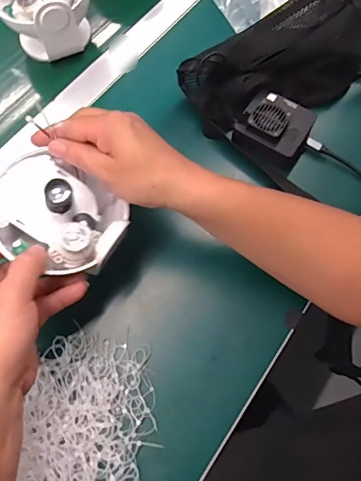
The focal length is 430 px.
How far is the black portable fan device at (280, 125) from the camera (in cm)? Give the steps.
Edge pixels: (245, 108), (308, 139)
Physical span ~ 8.2 cm
Span in pixels = sqrt((308 - 245)**2 + (139 - 108)**2) = 70 px
Depth = focal length * physical span / span in pixels = 430 * 8.2 / 70 = 50.4 cm
